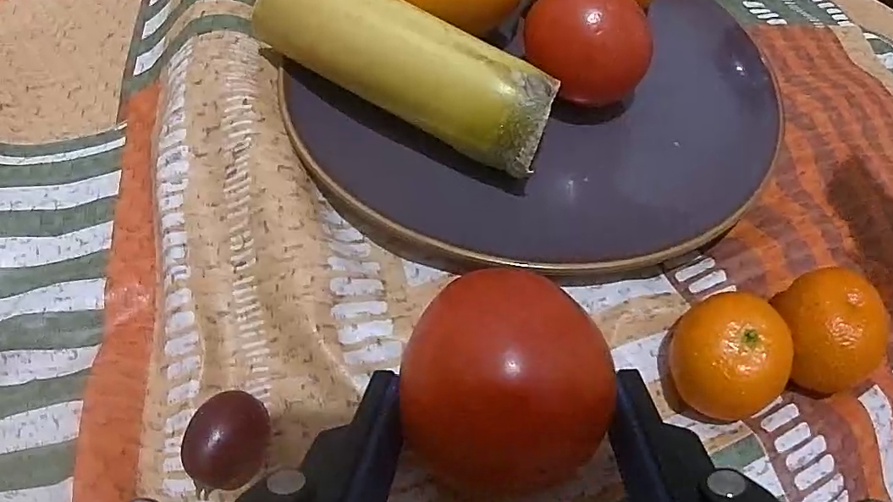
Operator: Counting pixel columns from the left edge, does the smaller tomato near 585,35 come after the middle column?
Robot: Yes.
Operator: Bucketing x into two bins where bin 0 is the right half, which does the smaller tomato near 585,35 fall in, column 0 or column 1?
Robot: Column 0.
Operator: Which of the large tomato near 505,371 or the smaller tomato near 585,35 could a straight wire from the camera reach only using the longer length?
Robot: The smaller tomato.
